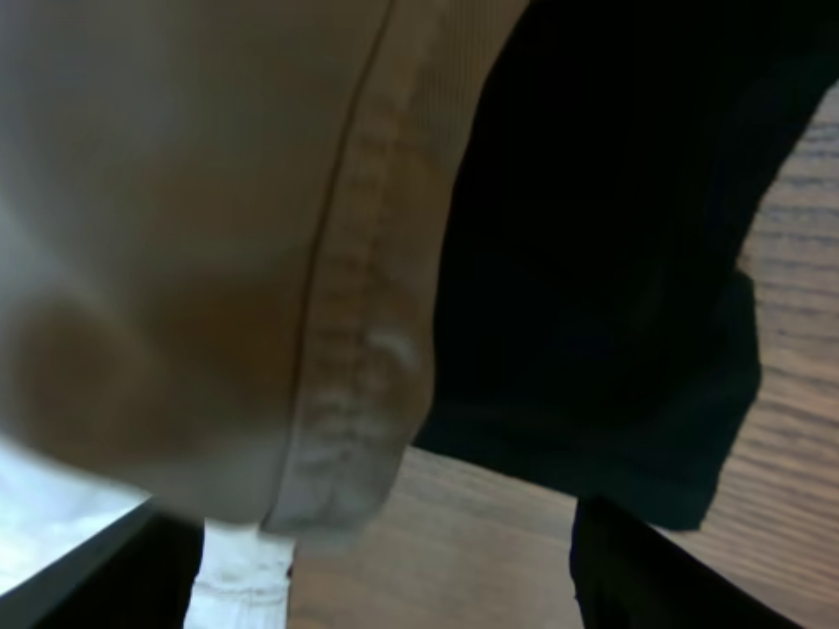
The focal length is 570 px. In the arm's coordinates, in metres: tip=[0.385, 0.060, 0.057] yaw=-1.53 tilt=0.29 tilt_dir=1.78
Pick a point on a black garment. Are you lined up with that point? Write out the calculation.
Black garment: at (652, 96)
Where the gripper would land: (455, 339)
Error right in the image ~ 0.035 m
Error up in the image ~ 0.061 m
Image right, in the arm's axes = (cos(yaw), sin(yaw)) = (cos(-1.53), sin(-1.53)) = (0.041, -0.999)
Image up, in the arm's axes = (-sin(yaw), cos(yaw)) = (0.999, 0.041)
Move = error right * image right + error up * image up = 0.035 * (0.041, -0.999) + 0.061 * (0.999, 0.041) = (0.062, -0.032) m
New position = tip + move = (0.385, 0.060) + (0.062, -0.032) = (0.447, 0.028) m
Distance to move = sqrt(0.062**2 + (-0.032)**2) = 0.070 m
Lined up (within 0.02 m)? 0.070 >= 0.02, so no
